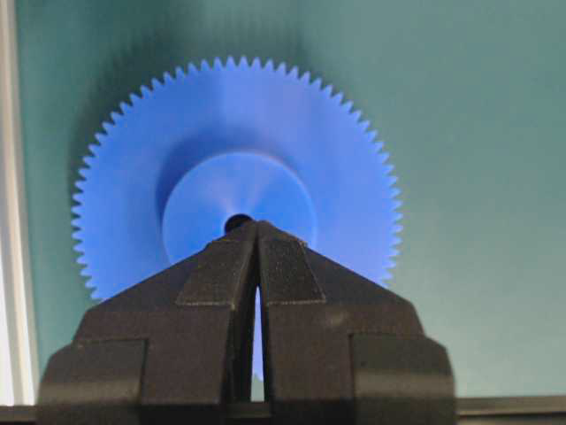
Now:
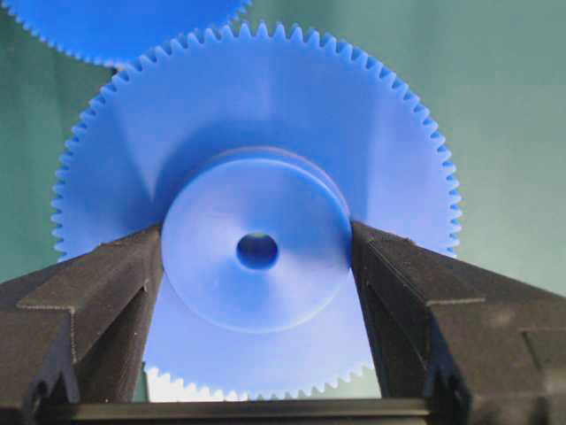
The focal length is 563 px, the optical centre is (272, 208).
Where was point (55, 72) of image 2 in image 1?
out of view
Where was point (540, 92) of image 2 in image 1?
[491, 120]
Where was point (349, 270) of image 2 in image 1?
moved
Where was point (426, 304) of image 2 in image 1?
on the gripper
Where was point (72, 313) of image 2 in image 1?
on the gripper
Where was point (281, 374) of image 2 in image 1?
out of view
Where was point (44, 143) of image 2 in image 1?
out of view
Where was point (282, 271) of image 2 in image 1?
out of view
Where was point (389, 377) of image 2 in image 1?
on the gripper
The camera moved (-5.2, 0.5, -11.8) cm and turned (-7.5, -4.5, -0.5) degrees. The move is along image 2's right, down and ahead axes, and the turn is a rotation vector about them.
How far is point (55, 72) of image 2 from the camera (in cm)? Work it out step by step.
In image 1: out of view, so can't triangulate
Depth ≈ 33.5 cm
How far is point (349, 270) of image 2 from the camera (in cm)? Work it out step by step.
In image 1: it moved, so can't triangulate
Depth ≈ 16.0 cm
